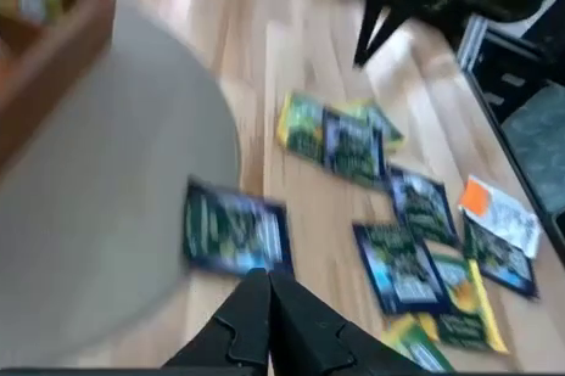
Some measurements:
How far must the arm move sideways so the gripper is aligned with the lone sachet, in inches? Use signs: + is left.
0.5

In this picture, how far from the camera is the lone sachet, in inches?
10.2

